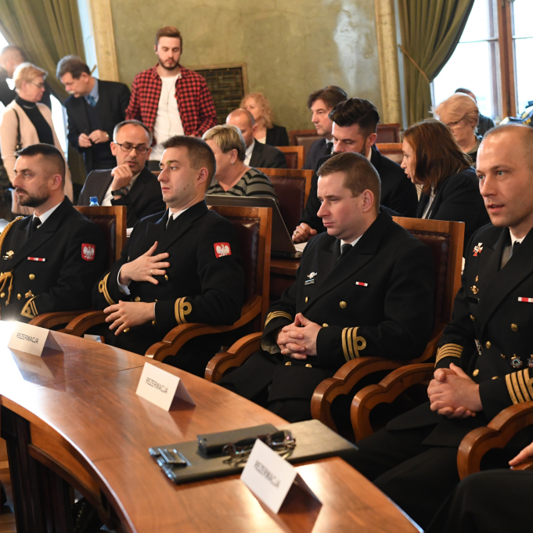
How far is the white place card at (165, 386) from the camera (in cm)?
171.4
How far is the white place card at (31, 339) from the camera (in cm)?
217.2
